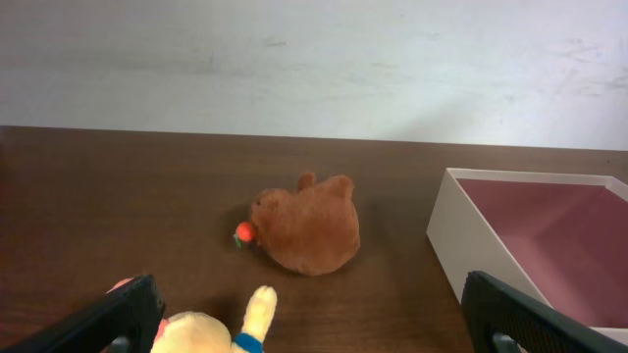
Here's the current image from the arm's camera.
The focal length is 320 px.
What left-right shift would put the TCP in line with the brown plush toy seen at (x=304, y=226)?
=> 0.4 inches to the left
What left-right shift would put the TCP in line with the yellow plush toy seen at (x=194, y=333)?
=> 2.9 inches to the left
vertical gripper-frame offset to the yellow plush toy seen at (x=194, y=333)?
=> 4.1 inches down
